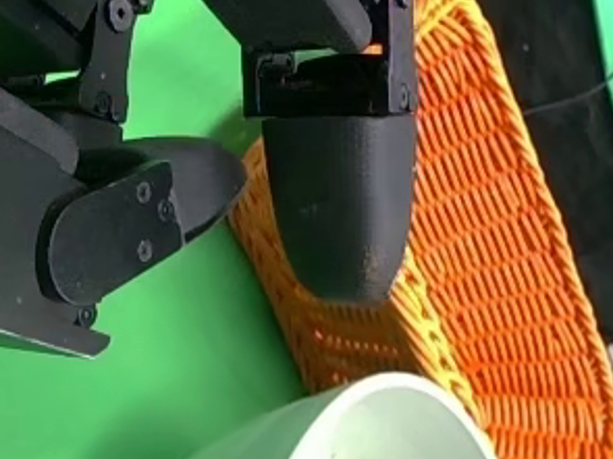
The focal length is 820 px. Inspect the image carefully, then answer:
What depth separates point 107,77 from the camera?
0.126 m

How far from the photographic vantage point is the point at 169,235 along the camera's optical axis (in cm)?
12.2

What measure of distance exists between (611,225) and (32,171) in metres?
0.951

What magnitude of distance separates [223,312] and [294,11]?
0.227m

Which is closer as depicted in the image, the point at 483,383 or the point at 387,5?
the point at 387,5

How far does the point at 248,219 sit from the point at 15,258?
24.3 cm

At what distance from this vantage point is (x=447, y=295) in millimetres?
476

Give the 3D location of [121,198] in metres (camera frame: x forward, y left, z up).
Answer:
(0.111, 0.025, 0.004)

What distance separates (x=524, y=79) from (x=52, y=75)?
84.2cm

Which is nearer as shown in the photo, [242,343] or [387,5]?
[387,5]

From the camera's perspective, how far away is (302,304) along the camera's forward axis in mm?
347

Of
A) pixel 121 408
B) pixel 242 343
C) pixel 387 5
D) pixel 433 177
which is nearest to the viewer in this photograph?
pixel 387 5

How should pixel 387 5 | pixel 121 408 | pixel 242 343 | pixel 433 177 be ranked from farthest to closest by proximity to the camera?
pixel 433 177 → pixel 242 343 → pixel 121 408 → pixel 387 5

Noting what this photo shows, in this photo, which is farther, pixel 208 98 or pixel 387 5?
pixel 208 98

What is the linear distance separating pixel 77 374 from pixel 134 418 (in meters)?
0.029

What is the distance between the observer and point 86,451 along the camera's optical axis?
0.872ft

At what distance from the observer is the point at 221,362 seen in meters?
0.328

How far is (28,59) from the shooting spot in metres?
0.118

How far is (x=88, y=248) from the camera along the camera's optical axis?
0.346ft

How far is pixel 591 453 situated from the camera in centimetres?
47.4

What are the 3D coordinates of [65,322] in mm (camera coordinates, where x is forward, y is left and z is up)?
(106, 30, -12)

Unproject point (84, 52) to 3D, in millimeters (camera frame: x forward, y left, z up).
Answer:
(121, 33, 26)
